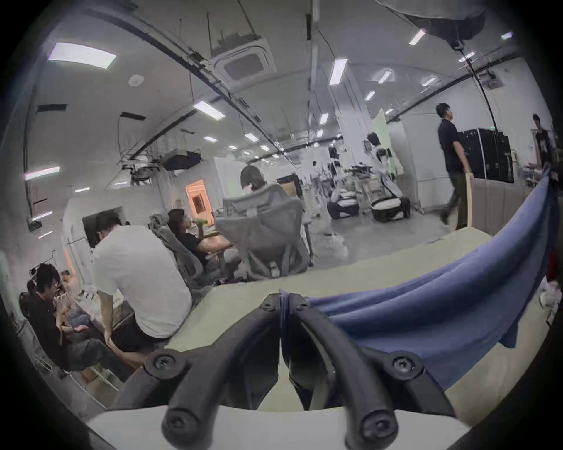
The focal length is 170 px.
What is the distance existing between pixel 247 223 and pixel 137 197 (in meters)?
7.025

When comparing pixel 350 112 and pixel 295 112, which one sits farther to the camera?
pixel 295 112

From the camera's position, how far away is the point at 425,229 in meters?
1.744

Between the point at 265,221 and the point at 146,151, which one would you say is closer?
the point at 265,221

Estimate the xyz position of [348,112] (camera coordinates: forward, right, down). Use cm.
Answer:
(447.4, 222.9, -378.7)

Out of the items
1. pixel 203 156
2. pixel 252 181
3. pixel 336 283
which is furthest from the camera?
pixel 203 156

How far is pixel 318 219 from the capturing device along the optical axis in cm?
389.0

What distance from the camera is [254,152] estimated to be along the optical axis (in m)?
7.226

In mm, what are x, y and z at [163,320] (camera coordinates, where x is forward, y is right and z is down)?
(632, -613, 493)

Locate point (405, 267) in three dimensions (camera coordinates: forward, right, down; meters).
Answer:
(0.702, 0.646, 0.219)

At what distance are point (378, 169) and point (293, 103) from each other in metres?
5.763

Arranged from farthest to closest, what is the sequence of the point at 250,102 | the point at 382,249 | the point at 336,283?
the point at 250,102
the point at 382,249
the point at 336,283

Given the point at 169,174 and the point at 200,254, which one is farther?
the point at 169,174

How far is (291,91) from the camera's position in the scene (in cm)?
513.9

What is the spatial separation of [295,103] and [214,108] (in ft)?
13.949

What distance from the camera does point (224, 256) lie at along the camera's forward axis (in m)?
1.481

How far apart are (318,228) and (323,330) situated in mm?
3309

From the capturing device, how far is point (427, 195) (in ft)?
7.280

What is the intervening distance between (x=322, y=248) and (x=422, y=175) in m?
2.256

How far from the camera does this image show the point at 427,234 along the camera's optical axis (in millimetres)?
1614

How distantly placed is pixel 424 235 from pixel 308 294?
6.187 feet

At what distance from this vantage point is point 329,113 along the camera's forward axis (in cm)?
544.1

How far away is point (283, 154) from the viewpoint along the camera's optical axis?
708.9 cm
